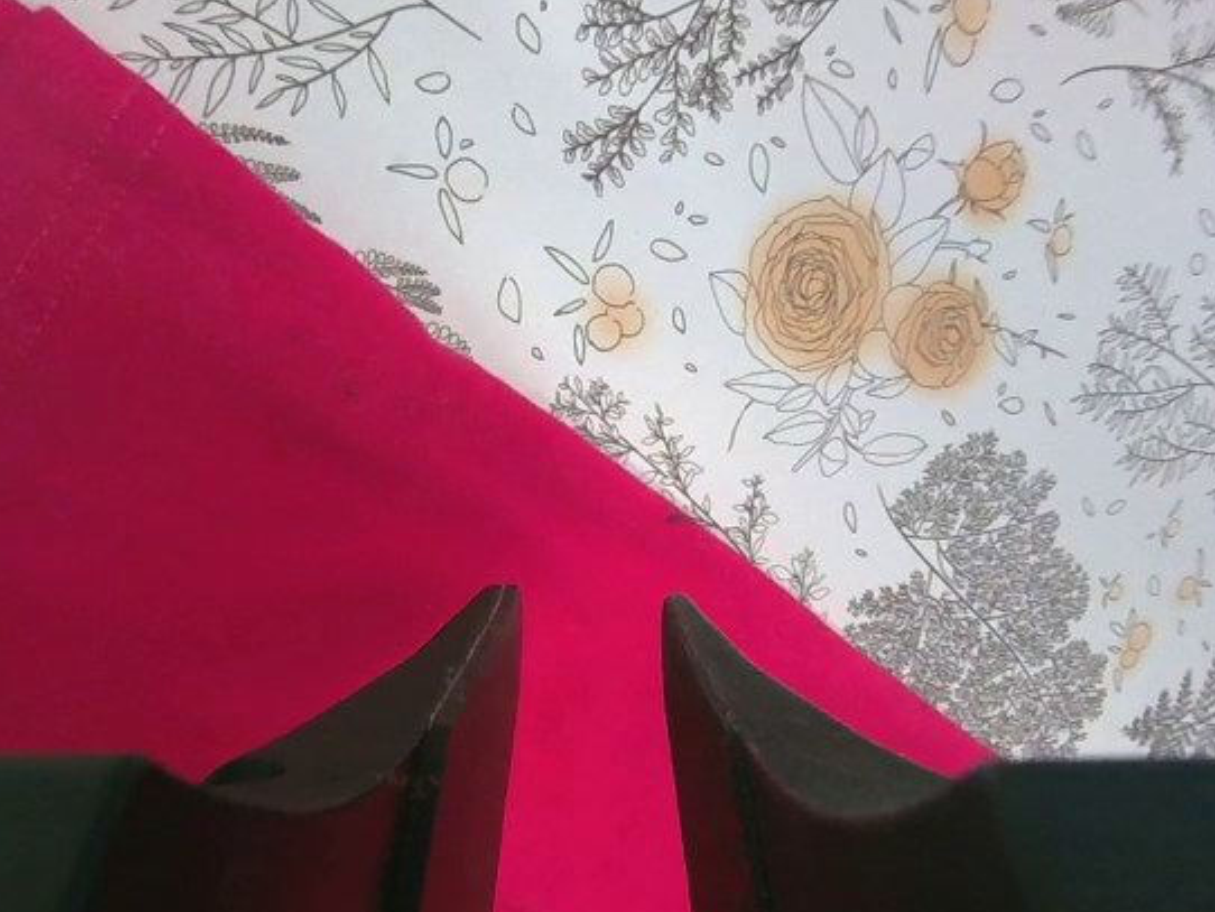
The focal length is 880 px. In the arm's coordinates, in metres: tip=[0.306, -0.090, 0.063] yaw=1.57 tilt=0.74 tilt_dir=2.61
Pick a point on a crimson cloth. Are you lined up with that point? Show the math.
Crimson cloth: at (202, 485)
Going straight down, the gripper lands at: (504, 546)
Offset right in the picture ≈ -0.056 m
Offset up in the picture ≈ 0.019 m
Picture right, in the arm's axes = (cos(yaw), sin(yaw)) = (cos(1.57), sin(1.57)) = (0.001, 1.000)
Picture up, in the arm's axes = (-sin(yaw), cos(yaw)) = (-1.000, 0.001)
Move = offset right × picture right + offset up × picture up = -0.056 × (0.001, 1.000) + 0.019 × (-1.000, 0.001) = (-0.019, -0.056) m
New position = tip + move = (0.306, -0.090) + (-0.019, -0.056) = (0.287, -0.146) m
Distance to move = √((-0.019)² + (-0.056)²) = 0.059 m
Lined up (within 0.02 m)? 0.059 ≥ 0.02, so no
